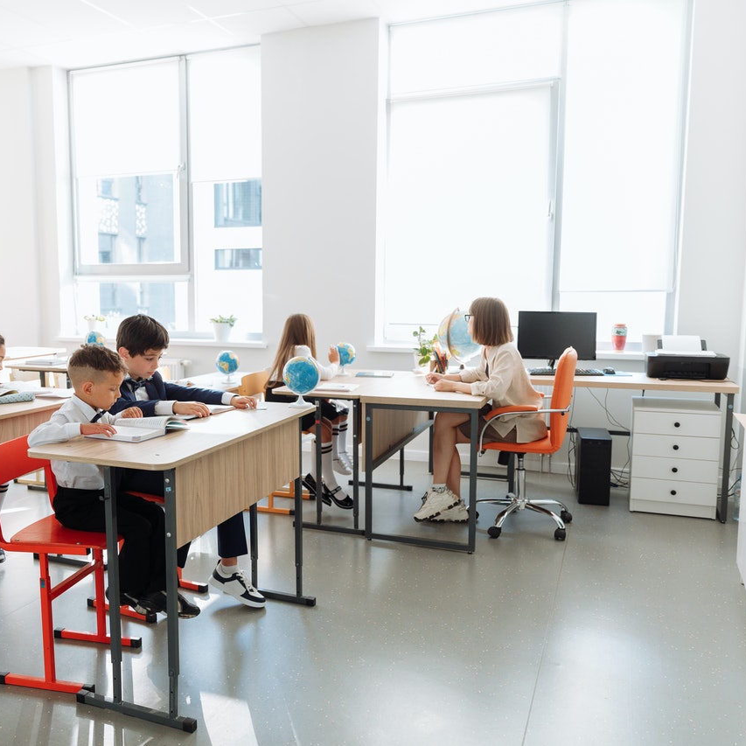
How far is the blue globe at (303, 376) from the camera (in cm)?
292.4
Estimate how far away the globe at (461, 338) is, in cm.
403.5
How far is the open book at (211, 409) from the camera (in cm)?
281.7
